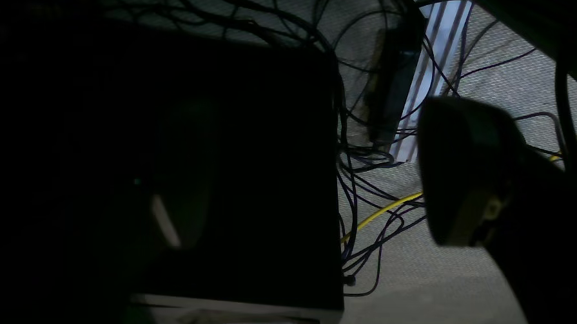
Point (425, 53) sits 0.541 meters from the camera.
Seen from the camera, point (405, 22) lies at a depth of 0.524 meters.
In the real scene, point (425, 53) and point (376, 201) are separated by 0.323 meters, point to point.
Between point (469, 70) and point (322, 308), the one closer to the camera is point (322, 308).
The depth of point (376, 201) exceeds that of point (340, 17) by 0.186 meters.
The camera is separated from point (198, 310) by 0.258 meters.
